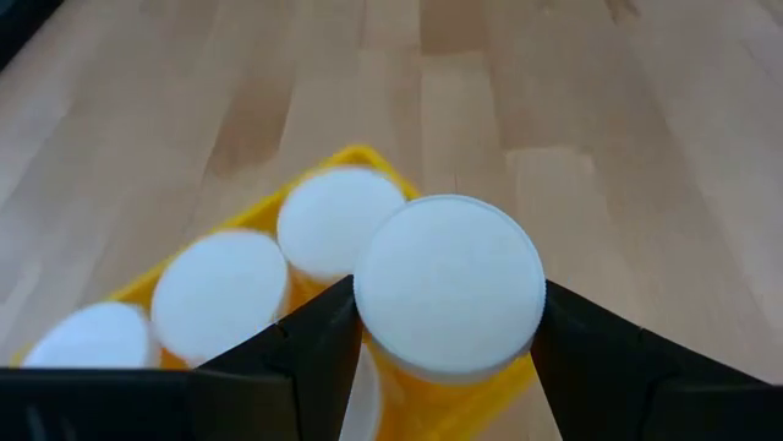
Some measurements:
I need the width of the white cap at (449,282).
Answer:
0.043 meters
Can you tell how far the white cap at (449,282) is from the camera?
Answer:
0.091 meters
